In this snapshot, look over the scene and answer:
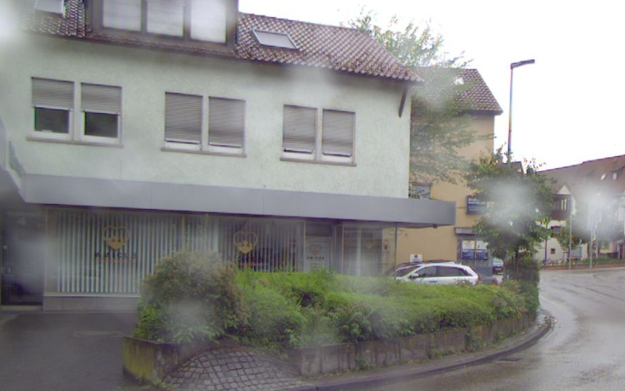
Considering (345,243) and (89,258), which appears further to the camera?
(345,243)

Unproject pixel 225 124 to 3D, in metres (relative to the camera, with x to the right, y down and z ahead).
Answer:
(-2.38, -1.83, 19.77)

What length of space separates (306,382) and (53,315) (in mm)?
10522

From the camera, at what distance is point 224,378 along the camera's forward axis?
9078 millimetres

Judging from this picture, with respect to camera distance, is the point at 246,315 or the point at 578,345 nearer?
the point at 246,315

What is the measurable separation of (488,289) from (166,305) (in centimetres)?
890

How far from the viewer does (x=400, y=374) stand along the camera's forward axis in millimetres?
10876

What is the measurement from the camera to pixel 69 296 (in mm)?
18062

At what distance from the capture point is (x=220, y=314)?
32.0ft

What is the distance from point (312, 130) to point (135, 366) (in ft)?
39.3

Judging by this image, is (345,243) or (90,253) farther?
(345,243)

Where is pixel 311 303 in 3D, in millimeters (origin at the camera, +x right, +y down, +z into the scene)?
(-13, 1579, 10603)

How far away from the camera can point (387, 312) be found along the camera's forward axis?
11.8 m

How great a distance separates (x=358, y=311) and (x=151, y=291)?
336 cm

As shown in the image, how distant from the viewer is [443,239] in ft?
113

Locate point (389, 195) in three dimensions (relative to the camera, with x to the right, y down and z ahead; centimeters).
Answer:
(220, 2, 2017)

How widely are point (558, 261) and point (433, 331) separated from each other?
2375 inches

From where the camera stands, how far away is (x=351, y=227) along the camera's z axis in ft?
79.4

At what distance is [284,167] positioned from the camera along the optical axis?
20.1 m

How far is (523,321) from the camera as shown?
17.6 m

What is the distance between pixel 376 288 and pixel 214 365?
5.60 meters

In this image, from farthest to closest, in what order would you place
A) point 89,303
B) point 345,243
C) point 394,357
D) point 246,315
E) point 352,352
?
point 345,243
point 89,303
point 394,357
point 352,352
point 246,315

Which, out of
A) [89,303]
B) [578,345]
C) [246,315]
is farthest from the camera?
[89,303]
